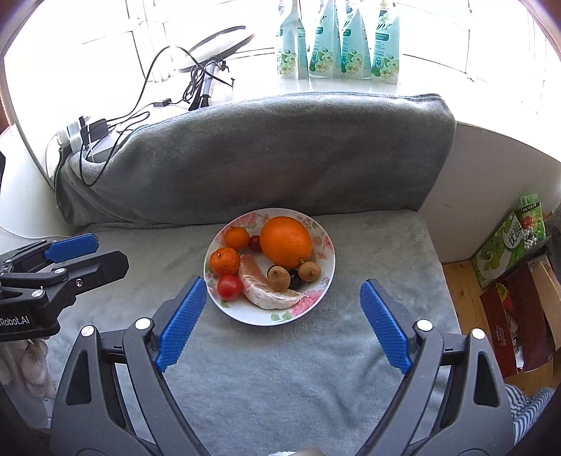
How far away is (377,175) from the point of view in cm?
28.5

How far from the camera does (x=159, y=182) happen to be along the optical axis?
28.0 centimetres

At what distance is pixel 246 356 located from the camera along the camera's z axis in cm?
22.6

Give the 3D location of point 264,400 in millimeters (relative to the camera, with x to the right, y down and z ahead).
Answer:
(-20, 207, 185)

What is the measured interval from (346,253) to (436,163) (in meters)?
0.193

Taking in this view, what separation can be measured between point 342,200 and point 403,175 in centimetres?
10.5

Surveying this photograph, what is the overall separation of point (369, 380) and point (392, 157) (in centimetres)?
28.5

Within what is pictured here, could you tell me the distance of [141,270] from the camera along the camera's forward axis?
323mm

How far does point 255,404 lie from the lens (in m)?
0.182

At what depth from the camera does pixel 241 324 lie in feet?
0.837

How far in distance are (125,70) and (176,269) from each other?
3.167 feet

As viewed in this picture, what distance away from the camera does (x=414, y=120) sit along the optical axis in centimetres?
21.4

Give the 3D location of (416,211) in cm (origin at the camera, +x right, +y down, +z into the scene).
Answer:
(24.9, -1.8, 34.3)

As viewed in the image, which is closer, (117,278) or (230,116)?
(117,278)

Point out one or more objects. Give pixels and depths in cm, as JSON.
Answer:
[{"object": "cherry tomato", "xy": [230, 287], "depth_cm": 24.7}, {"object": "flowered white plate", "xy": [245, 315], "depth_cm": 23.8}, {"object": "pomelo segment", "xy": [266, 293], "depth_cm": 24.3}, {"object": "grey cushion", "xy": [263, 158], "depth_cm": 27.5}]

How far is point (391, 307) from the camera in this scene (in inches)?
3.21

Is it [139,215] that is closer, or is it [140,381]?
[140,381]
